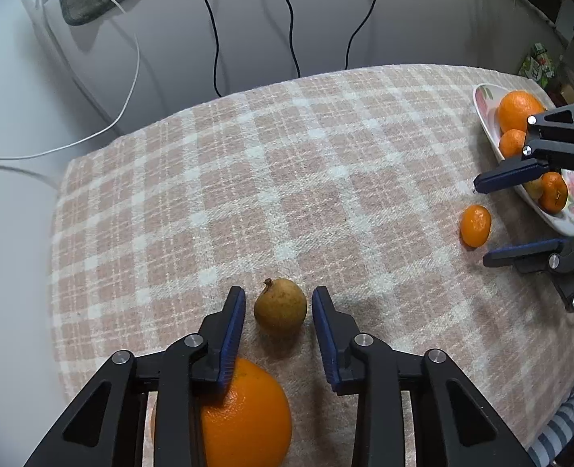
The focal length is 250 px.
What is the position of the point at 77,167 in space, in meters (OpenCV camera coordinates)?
(-0.219, -0.068, 0.182)

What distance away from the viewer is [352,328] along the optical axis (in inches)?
3.44

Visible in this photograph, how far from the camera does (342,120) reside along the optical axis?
0.180 metres

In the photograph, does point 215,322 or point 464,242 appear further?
point 464,242

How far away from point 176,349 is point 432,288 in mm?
140

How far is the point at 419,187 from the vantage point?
156 mm

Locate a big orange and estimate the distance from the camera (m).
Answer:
(243, 417), 0.070 m

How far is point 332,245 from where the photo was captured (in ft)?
0.474

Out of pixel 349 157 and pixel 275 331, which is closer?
pixel 275 331

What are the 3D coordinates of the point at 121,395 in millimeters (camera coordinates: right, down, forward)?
(-46, 46, 47)

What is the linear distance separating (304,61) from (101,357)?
48.1cm

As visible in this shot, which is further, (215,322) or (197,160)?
(197,160)

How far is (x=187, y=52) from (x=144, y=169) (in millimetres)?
240

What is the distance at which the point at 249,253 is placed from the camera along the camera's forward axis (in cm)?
14.5

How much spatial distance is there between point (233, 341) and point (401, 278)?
10.2 cm

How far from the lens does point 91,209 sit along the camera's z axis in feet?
0.535

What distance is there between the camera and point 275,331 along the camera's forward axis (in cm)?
11.4

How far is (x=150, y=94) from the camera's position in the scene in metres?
0.310

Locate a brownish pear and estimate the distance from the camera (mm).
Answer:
(280,307), 113 mm
